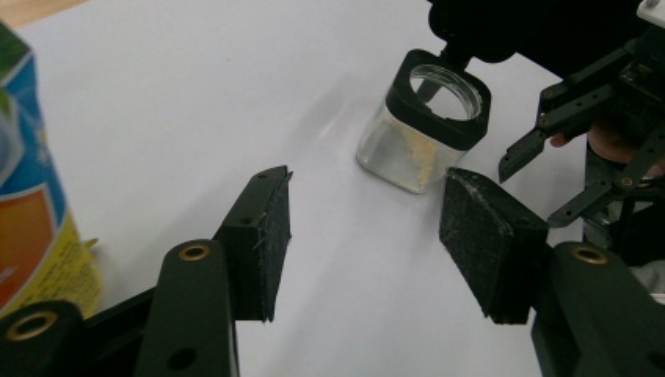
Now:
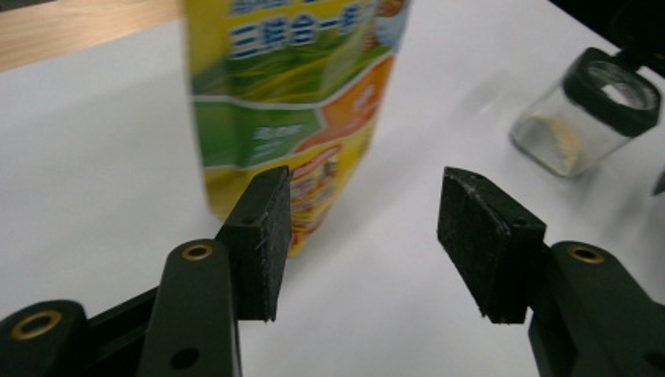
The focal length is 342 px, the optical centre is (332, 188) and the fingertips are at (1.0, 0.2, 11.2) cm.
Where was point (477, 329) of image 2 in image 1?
out of view
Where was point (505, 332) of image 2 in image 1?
out of view
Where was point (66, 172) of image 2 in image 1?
out of view
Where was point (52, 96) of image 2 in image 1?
out of view
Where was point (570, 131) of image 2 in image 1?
[420, 139]
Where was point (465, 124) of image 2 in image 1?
[305, 153]
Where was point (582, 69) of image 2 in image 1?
[400, 84]
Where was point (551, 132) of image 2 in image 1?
[403, 141]
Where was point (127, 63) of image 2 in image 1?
out of view
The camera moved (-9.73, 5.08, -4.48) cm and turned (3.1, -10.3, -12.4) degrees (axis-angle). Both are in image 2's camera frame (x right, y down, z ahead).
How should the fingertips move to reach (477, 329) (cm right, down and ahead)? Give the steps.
Match in image 1: out of view, so can't triangulate
Estimated depth ~ 22.6 cm
Right of the camera = (x - centre x) * depth / focal length = (477 - 332) * 22.6 / 342 = 9.6 cm
Down from the camera = (y - centre y) * depth / focal length = (329 - 188) * 22.6 / 342 = 9.3 cm
Offset = (right, down, depth) - fingertips = (9.6, 9.3, 22.6) - (1.0, 0.2, 11.2) = (8.6, 9.1, 11.4) cm
Between the fingers? no
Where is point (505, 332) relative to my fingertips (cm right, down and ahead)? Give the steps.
Match in image 1: out of view, so can't triangulate
Estimated depth ~ 23.1 cm
Right of the camera = (x - centre x) * depth / focal length = (505 - 332) * 23.1 / 342 = 11.7 cm
Down from the camera = (y - centre y) * depth / focal length = (332 - 188) * 23.1 / 342 = 9.7 cm
Offset = (right, down, depth) - fingertips = (11.7, 9.7, 23.1) - (1.0, 0.2, 11.2) = (10.7, 9.5, 11.9) cm
Between the fingers? no
